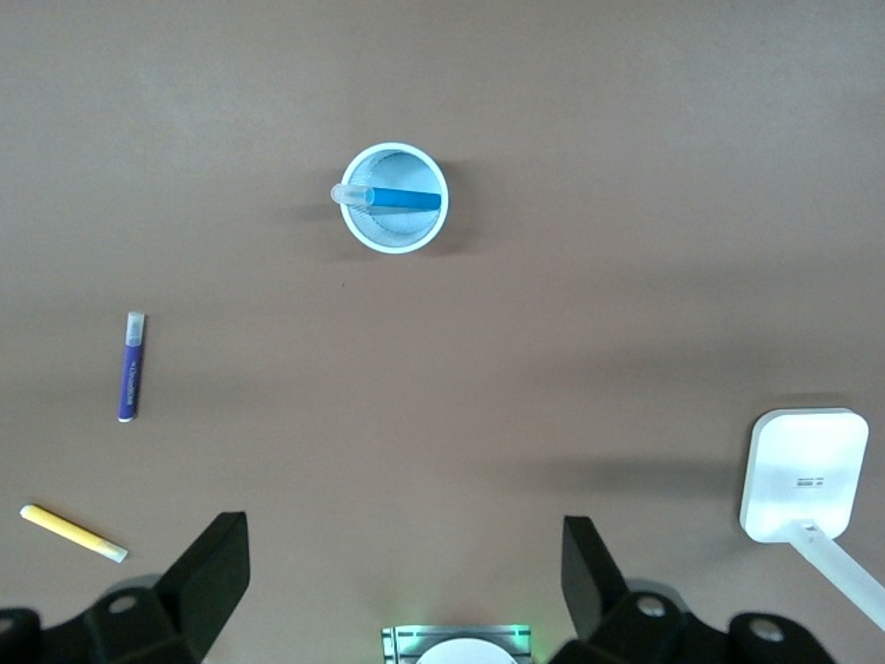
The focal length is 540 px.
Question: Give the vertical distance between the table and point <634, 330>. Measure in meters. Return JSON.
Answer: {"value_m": 0.000}

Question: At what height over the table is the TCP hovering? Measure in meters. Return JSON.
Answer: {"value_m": 0.410}

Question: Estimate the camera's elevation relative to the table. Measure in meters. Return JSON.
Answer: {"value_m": 0.549}

